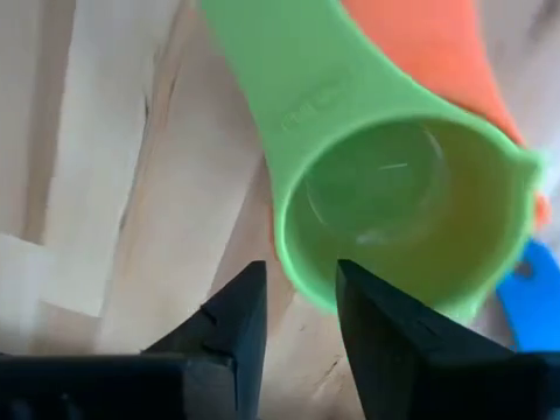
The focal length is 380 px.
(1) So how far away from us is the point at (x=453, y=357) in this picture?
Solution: approximately 58 millimetres
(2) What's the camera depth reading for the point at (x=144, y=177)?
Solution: approximately 177 millimetres
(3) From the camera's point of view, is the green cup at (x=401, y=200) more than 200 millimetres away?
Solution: no
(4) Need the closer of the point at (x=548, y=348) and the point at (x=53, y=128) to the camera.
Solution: the point at (x=53, y=128)
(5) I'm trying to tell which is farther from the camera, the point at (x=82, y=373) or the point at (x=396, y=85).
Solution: the point at (x=396, y=85)
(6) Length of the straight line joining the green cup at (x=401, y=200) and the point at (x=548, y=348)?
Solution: approximately 124 millimetres
